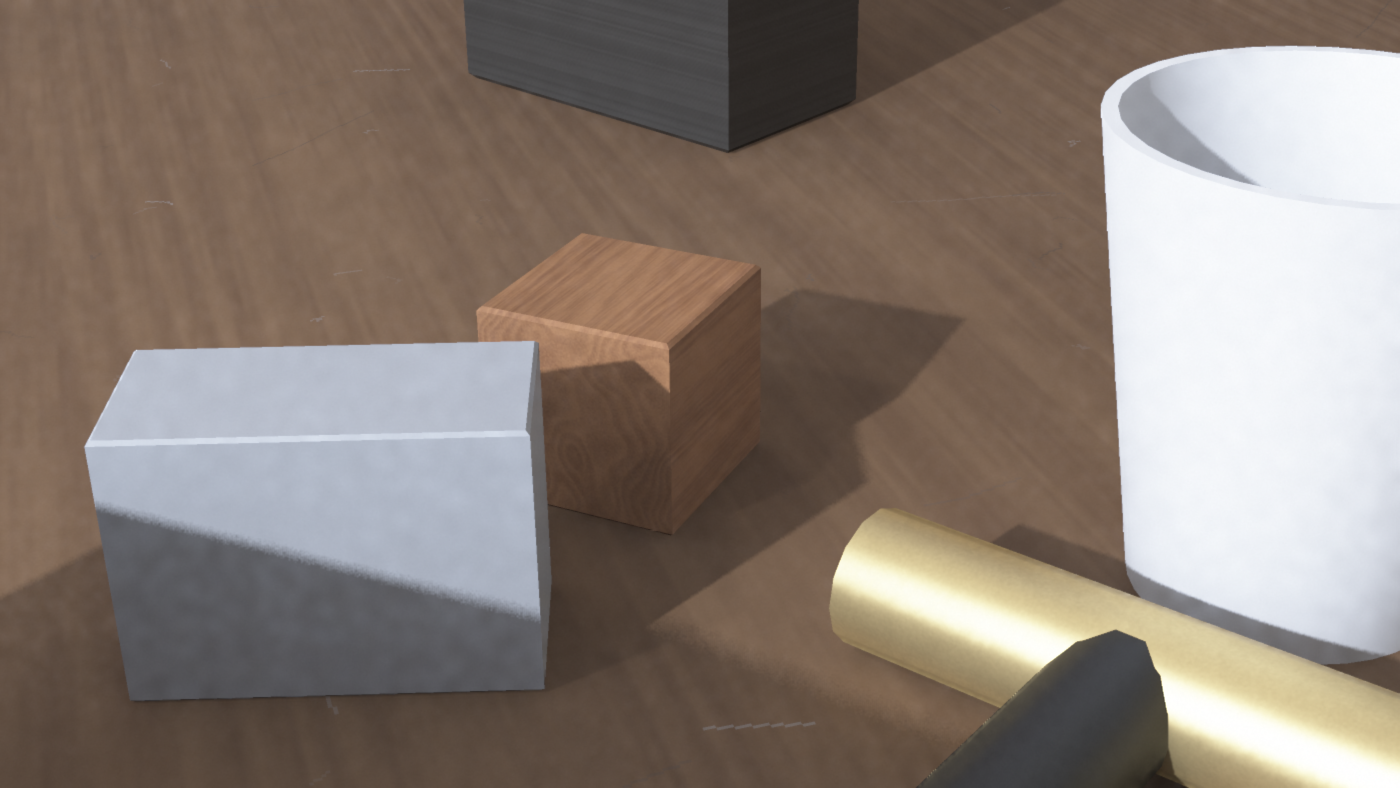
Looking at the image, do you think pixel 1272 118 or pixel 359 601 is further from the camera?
pixel 1272 118

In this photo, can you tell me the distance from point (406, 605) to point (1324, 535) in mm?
163

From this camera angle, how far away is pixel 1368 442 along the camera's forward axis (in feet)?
1.071

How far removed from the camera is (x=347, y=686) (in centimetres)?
34.8

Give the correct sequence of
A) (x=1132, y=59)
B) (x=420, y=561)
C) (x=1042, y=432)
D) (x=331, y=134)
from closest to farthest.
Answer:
(x=420, y=561) < (x=1042, y=432) < (x=331, y=134) < (x=1132, y=59)

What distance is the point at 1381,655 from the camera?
1.174 feet

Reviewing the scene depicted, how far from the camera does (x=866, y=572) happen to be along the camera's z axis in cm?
34.6

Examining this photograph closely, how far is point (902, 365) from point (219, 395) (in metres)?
0.186

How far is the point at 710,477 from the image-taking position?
41.0 cm

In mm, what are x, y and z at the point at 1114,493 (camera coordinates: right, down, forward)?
(89, 21, 412)

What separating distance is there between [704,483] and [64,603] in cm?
13.2

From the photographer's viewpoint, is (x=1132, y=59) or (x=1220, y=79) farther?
(x=1132, y=59)

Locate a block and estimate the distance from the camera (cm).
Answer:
(326, 520), 33.2 cm

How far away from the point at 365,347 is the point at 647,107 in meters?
0.276

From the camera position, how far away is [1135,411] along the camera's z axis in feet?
1.166

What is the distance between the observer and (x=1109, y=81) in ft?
2.166

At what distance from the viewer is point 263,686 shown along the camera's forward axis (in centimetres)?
34.8

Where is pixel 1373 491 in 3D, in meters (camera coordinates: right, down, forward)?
(0.117, 0.017, 0.333)
